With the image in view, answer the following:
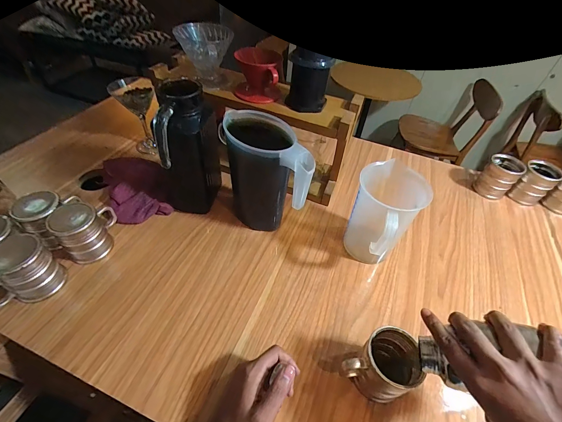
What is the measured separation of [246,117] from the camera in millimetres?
519

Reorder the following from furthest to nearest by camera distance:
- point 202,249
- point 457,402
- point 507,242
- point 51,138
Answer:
point 51,138, point 507,242, point 202,249, point 457,402

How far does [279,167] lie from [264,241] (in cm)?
17.4

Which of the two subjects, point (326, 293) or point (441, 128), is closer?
point (326, 293)

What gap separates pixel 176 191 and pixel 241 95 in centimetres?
24.2

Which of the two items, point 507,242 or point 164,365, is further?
point 507,242

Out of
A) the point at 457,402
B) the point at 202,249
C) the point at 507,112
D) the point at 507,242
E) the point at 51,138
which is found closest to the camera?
the point at 457,402

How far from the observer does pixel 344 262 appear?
22.32 inches

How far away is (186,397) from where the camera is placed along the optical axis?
39.4cm

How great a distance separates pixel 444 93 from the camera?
2182mm

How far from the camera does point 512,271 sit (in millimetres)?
584

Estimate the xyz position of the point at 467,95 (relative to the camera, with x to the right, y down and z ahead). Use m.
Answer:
(1.356, -0.836, 2.096)

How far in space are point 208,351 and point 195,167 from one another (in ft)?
1.037

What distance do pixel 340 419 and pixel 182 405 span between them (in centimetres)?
21.4

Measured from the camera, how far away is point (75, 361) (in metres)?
0.415

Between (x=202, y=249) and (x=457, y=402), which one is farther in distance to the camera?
(x=202, y=249)

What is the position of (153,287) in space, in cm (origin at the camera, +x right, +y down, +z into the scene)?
(-22.3, 13.4, 50.3)

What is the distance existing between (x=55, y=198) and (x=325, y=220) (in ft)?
1.700

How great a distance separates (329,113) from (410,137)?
2003mm

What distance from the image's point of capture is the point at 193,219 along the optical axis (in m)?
0.611

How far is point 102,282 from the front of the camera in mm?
504

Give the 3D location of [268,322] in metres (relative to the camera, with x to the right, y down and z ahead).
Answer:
(-0.021, 0.184, 0.475)

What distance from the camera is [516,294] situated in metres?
0.546
